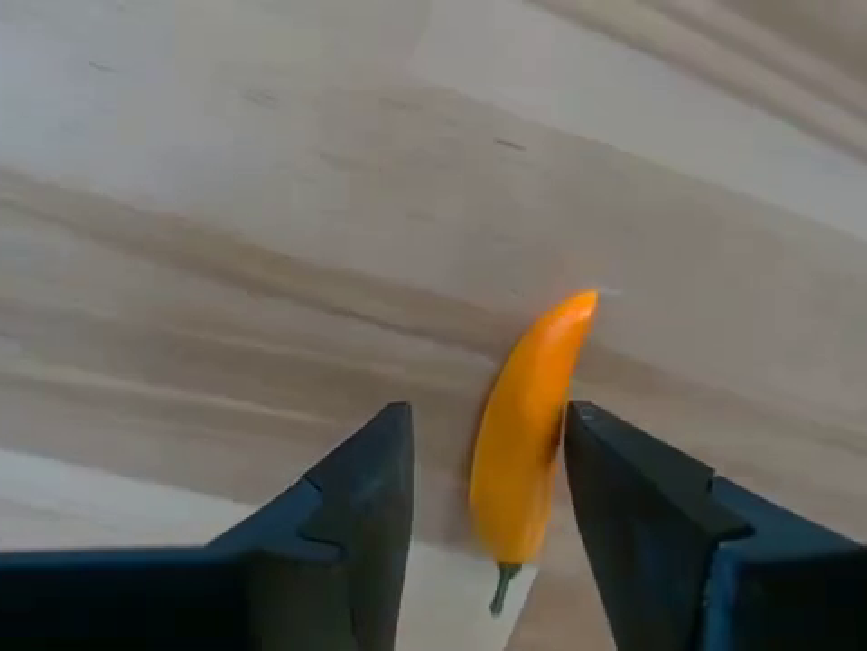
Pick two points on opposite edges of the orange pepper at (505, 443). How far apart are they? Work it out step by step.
Physical size ≈ 1.5 cm
Endpoints: (477, 437), (554, 455)
Size in pixels = √((554 - 477)² + (455 - 437)²) = 79 px
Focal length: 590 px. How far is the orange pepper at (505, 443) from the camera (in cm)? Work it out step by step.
Depth = focal length · physical size / size in pixels = 590 · 1.5 / 79 = 11.2 cm
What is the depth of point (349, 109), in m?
0.099
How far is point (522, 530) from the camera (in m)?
0.115
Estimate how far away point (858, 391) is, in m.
0.121
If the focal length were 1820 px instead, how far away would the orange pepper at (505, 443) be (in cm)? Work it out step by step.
Depth = focal length · physical size / size in pixels = 1820 · 1.5 / 79 = 34.6 cm
